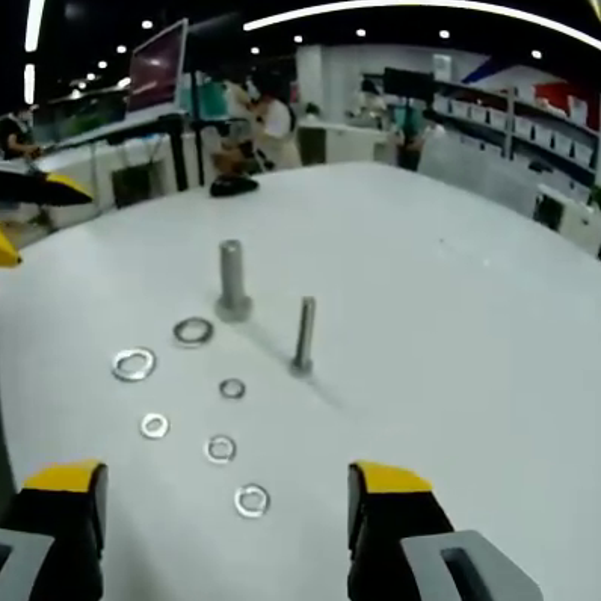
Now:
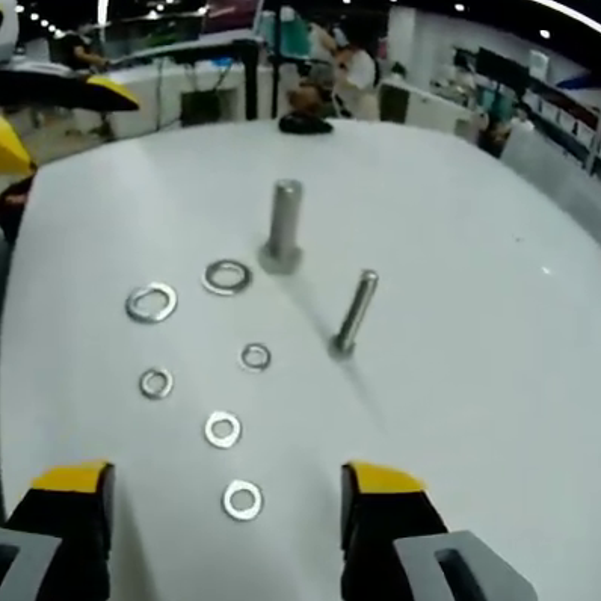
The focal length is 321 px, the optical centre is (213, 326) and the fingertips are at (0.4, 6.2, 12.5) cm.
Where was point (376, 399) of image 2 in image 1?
[341, 400]
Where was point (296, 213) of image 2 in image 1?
[241, 268]
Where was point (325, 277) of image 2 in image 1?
[276, 315]
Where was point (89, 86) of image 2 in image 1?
[48, 183]
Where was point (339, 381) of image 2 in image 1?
[306, 395]
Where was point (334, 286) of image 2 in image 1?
[284, 321]
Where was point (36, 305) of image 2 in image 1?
[29, 381]
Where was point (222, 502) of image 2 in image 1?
[233, 507]
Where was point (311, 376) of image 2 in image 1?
[282, 396]
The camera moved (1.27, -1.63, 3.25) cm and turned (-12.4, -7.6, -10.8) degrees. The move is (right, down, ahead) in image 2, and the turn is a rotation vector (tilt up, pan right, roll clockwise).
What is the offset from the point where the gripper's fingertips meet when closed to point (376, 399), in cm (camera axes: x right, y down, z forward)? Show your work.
In image 1: (341, 400)
Lens distortion: large, but it mostly cancels out here
Without the rotation = (341, 400) rotated by (12.4, 7.6, 10.8) degrees = (377, 359)
Disparity in y = 359 − 399 = -40 px
Pixels from centre = 359 − 326 = 33 px
Depth = (focal length × move down − pixels from centre × move ahead) / disparity = (321 × (-1.63) − 33 × 3.25) / (-40) = (-523.23 − 107.25) / (-40) = -630.48 / (-40) = 15.8 cm
Right of the camera ≈ 9.0 cm
Down from the camera ≈ 4.0 cm
Offset = (right, down, depth) − fingertips = (9.0, 4.0, 15.8) − (0.4, 6.2, 12.5) = (8.6, -2.2, 3.3) cm
Between the fingers? no
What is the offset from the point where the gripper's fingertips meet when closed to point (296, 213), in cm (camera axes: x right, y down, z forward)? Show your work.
In image 1: (241, 268)
Lens distortion: too large to triangulate
Depth by eye ≈ 19.6 cm
Right of the camera ≈ 5.4 cm
Down from the camera ≈ -7.4 cm
Offset = (right, down, depth) − fingertips = (5.4, -7.4, 19.6) − (0.4, 6.2, 12.5) = (5.0, -13.6, 7.1) cm
Between the fingers? no
